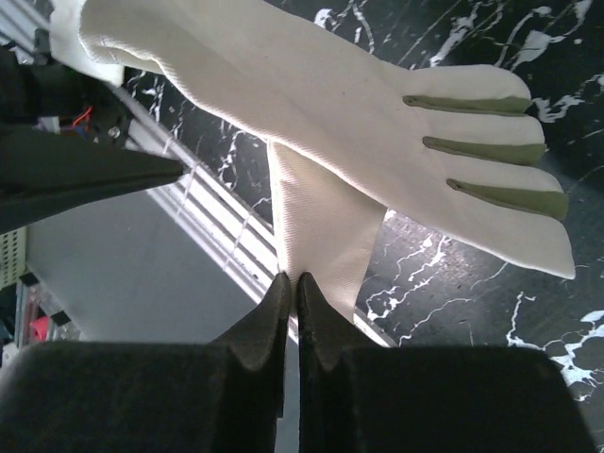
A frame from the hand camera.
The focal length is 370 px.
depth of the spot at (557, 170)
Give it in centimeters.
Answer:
24.9 cm
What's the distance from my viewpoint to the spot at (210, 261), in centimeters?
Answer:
46.2 cm
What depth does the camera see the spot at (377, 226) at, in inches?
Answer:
6.3 in
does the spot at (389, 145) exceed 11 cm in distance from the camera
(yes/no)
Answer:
Yes
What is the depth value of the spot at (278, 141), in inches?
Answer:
5.1 in
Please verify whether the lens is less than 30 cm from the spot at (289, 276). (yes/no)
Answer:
Yes
